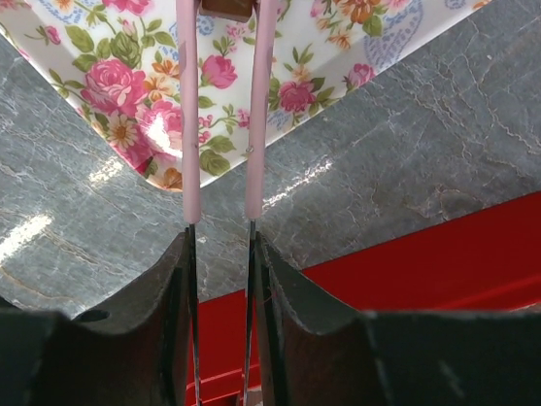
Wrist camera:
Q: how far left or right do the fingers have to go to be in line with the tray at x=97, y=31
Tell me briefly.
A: Approximately 0.052 meters to the left.
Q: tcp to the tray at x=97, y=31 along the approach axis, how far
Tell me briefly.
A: 0.071 meters forward.
